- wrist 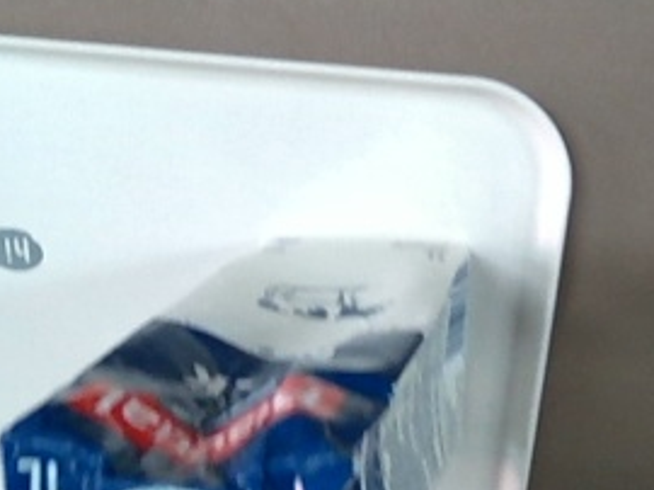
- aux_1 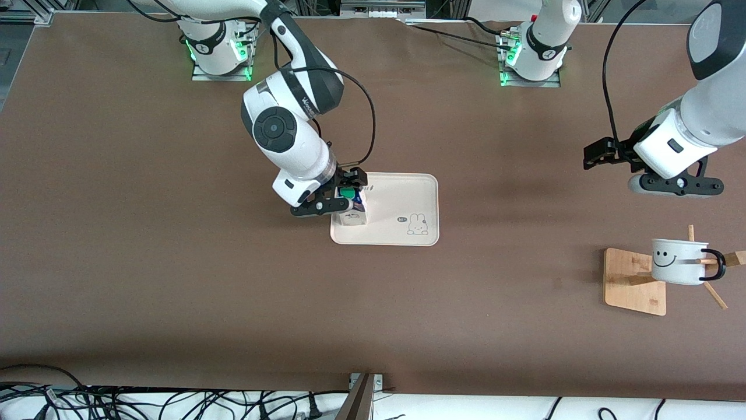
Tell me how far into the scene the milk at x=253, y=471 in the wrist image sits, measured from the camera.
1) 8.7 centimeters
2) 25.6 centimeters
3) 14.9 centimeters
3
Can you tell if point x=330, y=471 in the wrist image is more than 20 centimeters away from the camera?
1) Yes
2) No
2
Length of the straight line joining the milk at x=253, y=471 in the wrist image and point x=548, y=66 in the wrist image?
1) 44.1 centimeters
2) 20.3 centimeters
2
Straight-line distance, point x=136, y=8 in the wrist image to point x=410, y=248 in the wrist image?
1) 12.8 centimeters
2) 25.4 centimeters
1
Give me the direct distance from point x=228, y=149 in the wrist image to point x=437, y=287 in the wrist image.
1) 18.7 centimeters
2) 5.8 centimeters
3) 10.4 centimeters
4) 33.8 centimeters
3
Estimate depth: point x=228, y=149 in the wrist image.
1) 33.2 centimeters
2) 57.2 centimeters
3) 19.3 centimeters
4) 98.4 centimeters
1
